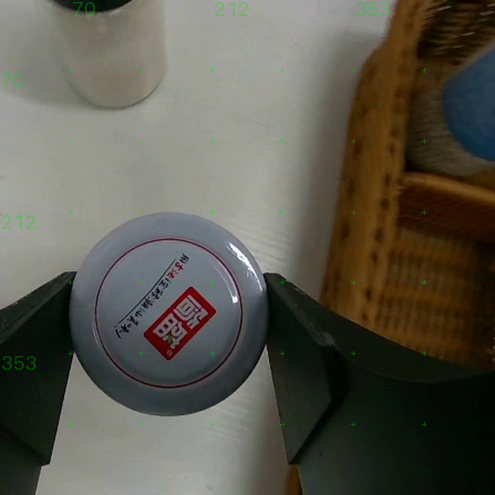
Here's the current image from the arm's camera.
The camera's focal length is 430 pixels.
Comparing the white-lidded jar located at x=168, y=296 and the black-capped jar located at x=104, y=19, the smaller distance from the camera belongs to the white-lidded jar.
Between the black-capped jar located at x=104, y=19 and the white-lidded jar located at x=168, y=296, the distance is 131 millimetres.
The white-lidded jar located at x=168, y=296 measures 60 millimetres across.
